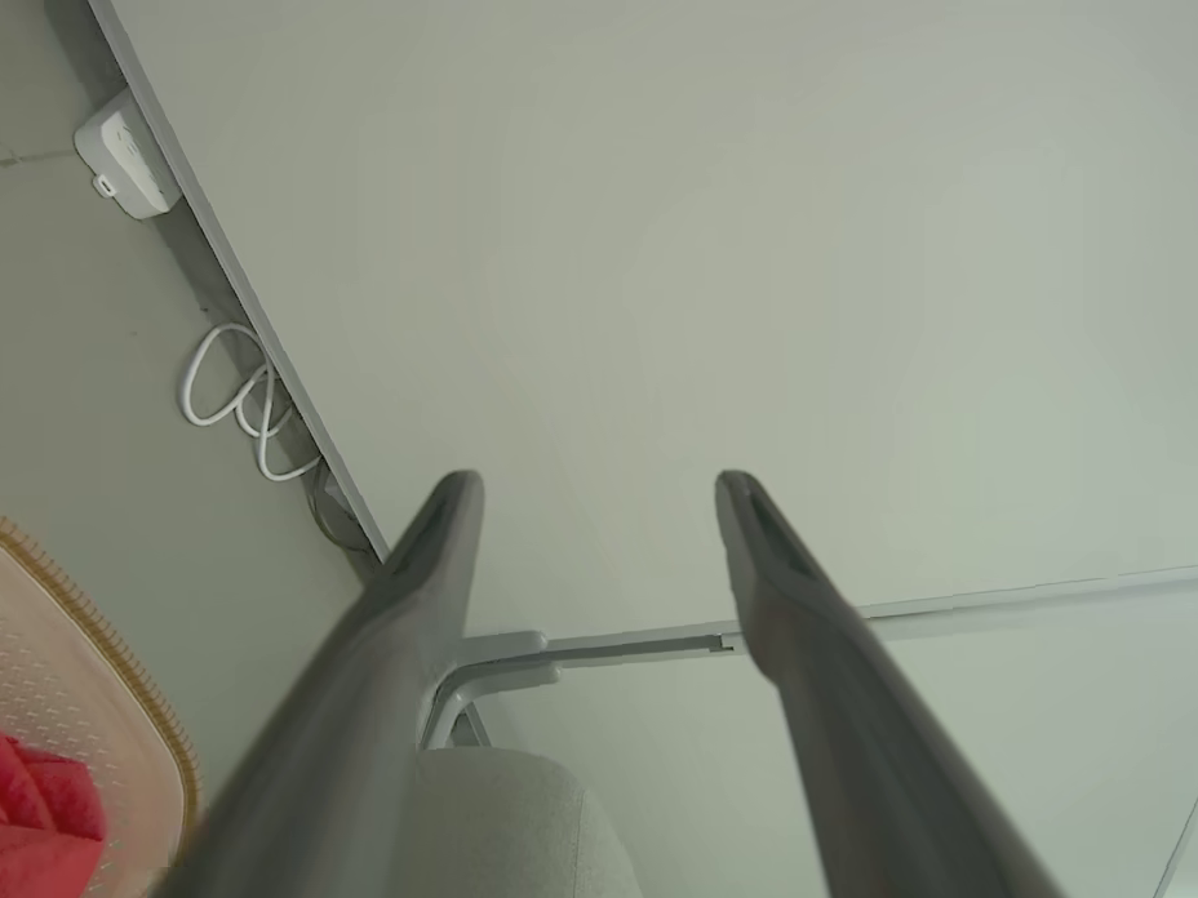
Input: Would you mind estimating how wide the white power adapter is?
Output: 6.2 cm.
Input: Let me know the depth of the white power adapter.
Output: 57.1 cm.
